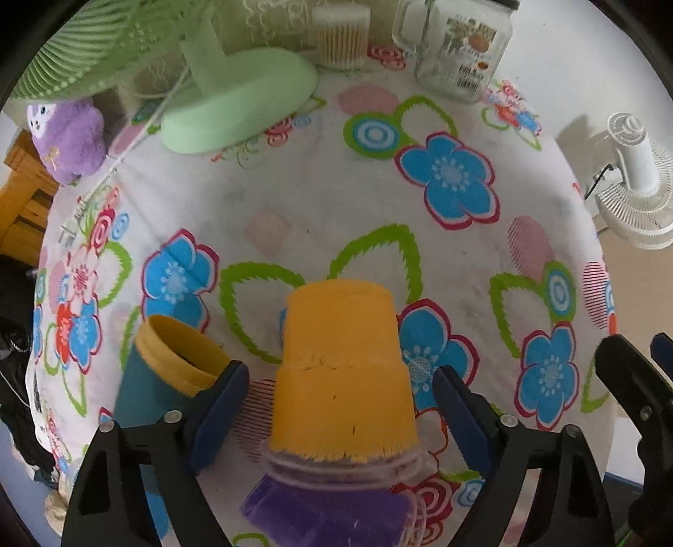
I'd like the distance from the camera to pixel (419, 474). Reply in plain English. Pixel (419, 474) is at a depth of 13.3 cm.
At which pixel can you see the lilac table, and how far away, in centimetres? I don't see the lilac table anywhere in the frame.
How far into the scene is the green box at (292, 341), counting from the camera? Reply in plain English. There isn't a green box in this view.
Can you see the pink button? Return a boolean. false
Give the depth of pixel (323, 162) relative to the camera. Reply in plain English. The depth of pixel (323, 162) is 17.5 cm.
